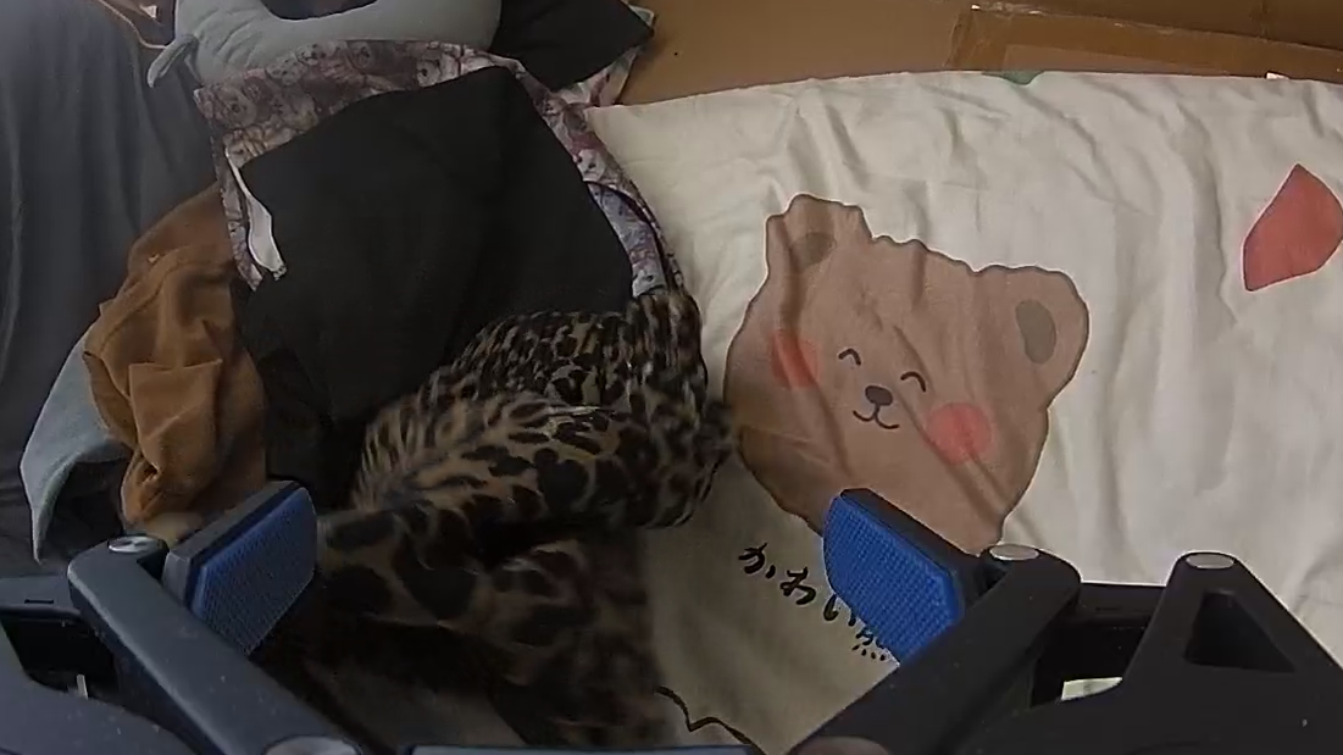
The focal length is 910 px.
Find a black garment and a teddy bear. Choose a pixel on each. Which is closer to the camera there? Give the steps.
Black garment: pixel (436, 212), depth: about 58.7 cm
Teddy bear: pixel (889, 367), depth: about 48.1 cm
Comparison: 48.1 < 58.7
Closer: teddy bear
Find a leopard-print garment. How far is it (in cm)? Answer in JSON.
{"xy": [558, 455], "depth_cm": 47.4}
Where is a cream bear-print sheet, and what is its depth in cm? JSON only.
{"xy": [1141, 322], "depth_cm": 41.0}
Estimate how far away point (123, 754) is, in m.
0.053
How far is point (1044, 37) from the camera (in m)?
0.530
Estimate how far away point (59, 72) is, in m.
0.660
